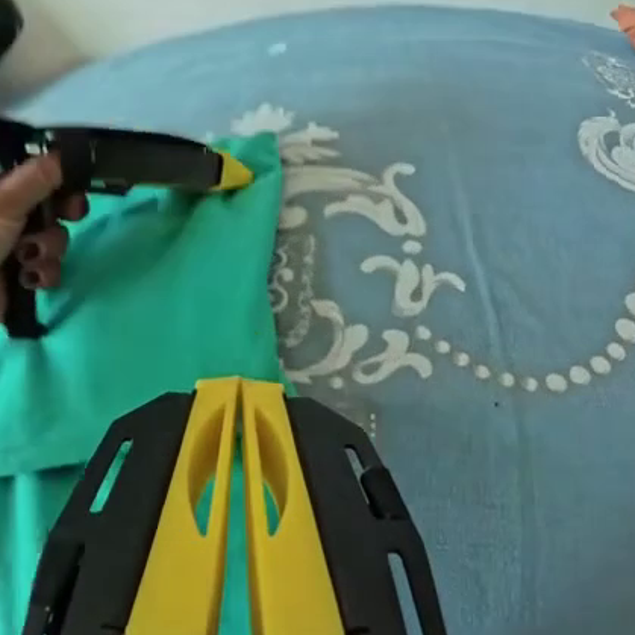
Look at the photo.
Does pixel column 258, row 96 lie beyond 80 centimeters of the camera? no
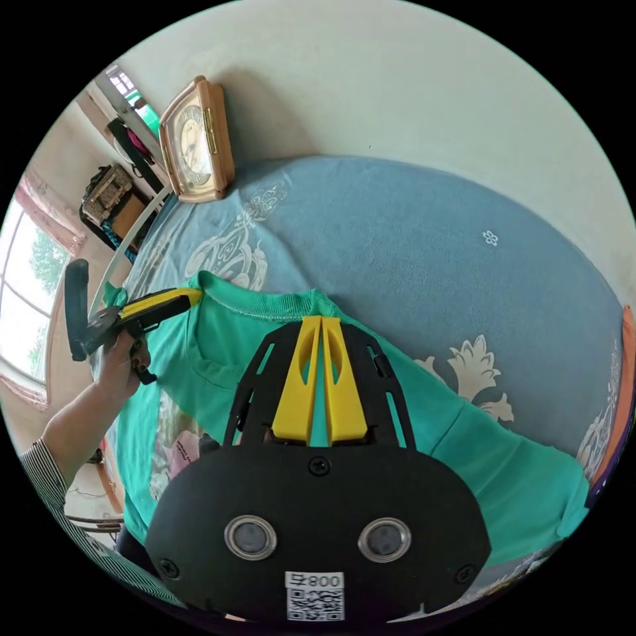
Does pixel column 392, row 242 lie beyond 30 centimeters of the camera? no
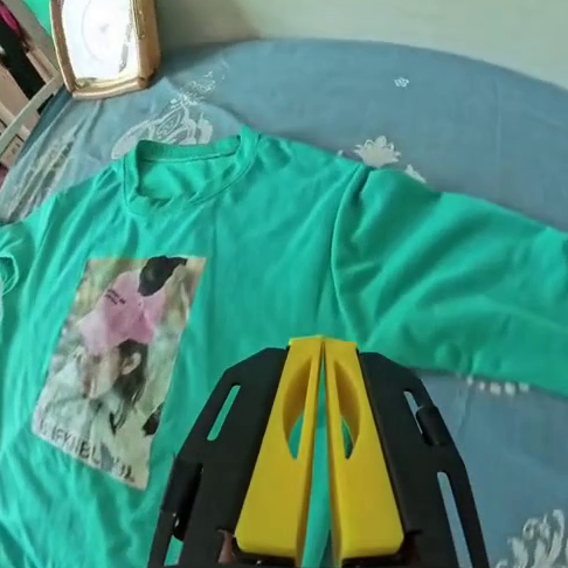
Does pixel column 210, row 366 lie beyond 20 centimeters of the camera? yes
